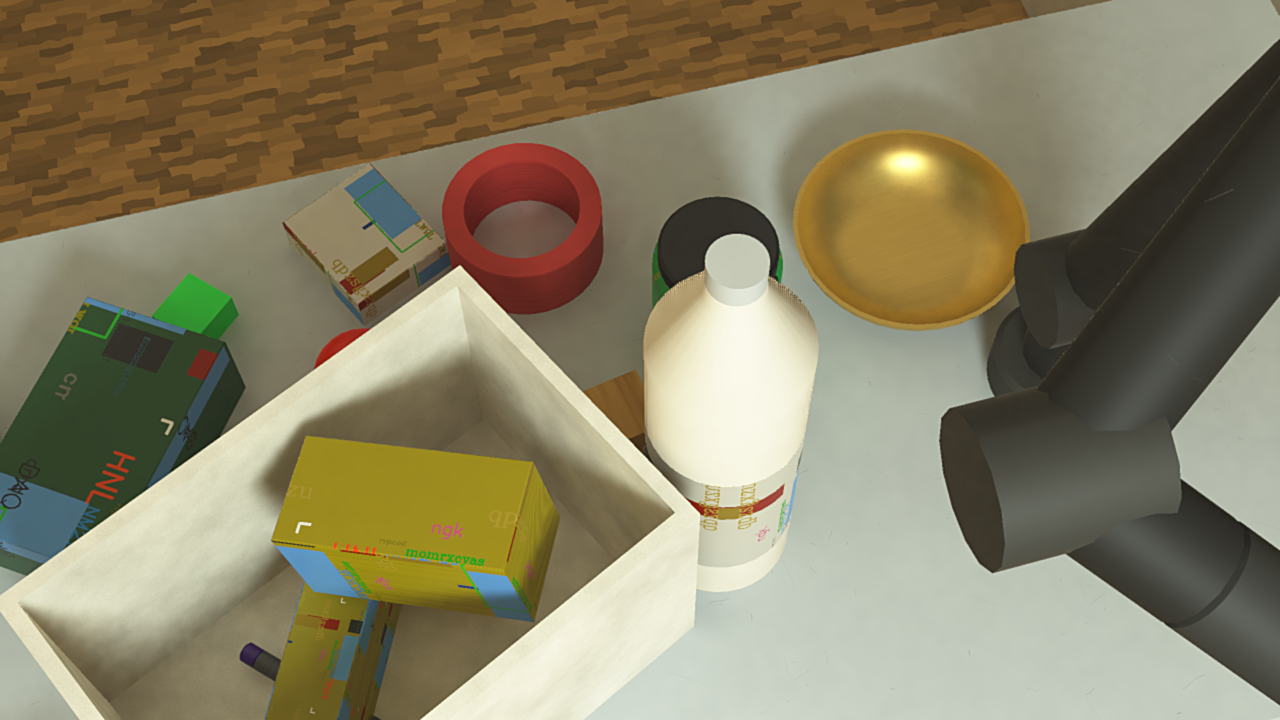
Q: Would you say the box at (418,527) or the bowl at (910,229) is farther from the camera? Use a full sentence.
A: Of the box at (418,527) and the bowl at (910,229), the one sitting further away is the bowl.
Q: Quick one: depth of the bottle at (731,406)? Round it. Use a full sentence.
A: The distance from the camera to the bottle at (731,406) is 0.85 m.
Q: What is the depth value of point (178,111)? Round it. Use a full sentence.
A: The depth of point (178,111) is 2.28 m.
Q: In this picture, how far from the camera is point (530,562)? Round it. Use a full sentence.
A: The distance from the camera to point (530,562) comes out to 0.92 m.
Q: What's the as-the-crow-flies distance from the box at (418,527) to the bowl at (910,229)? Round it. Use a full sentence.
A: distance from the box at (418,527) to the bowl at (910,229) is roughly 0.44 m
Q: Would you say point (954,234) sits under 0.5 m away from the camera? True or false?
A: False
Q: How far away does point (430,690) sit from the point where this was shot? Round it. Use a full sentence.
A: From the lens, point (430,690) is about 1.03 m away.
Q: Which sits further from the lens, point (199,9) or point (427,433)? Use a full sentence.
A: Of point (427,433) and point (199,9), the more remote from the camera is point (199,9).
